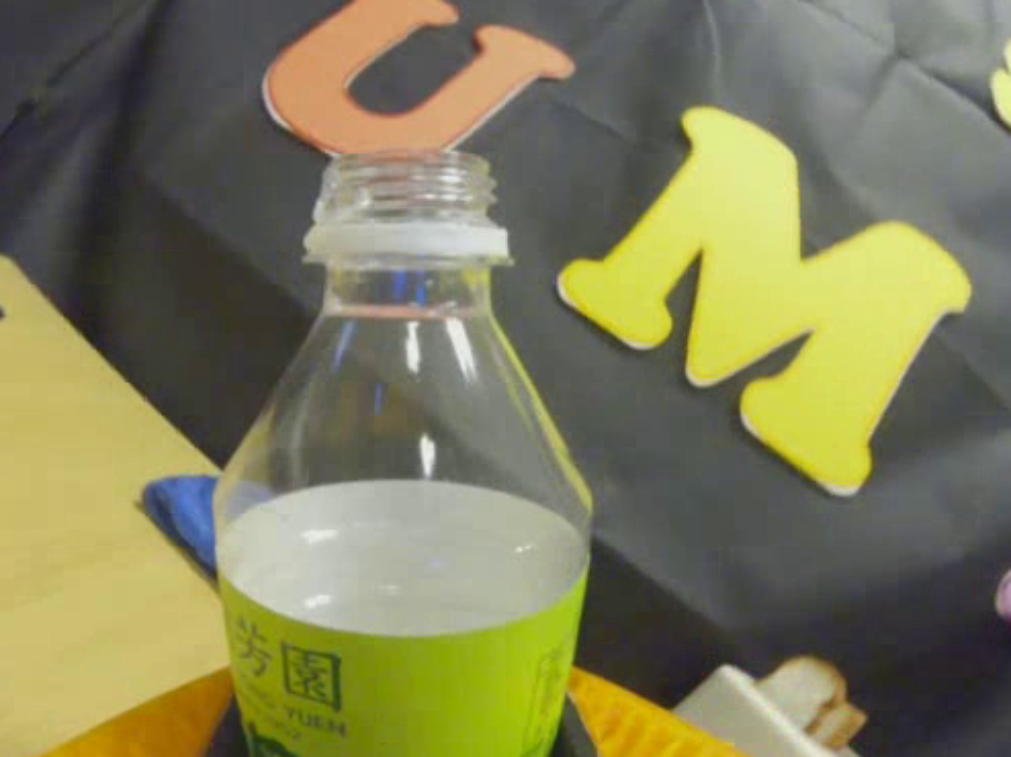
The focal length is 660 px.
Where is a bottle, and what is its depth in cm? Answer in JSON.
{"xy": [402, 496], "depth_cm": 9.3}
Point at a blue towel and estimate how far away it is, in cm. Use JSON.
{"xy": [174, 496], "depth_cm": 44.3}
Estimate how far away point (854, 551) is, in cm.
46.9
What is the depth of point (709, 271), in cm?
57.3
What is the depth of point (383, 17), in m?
0.76
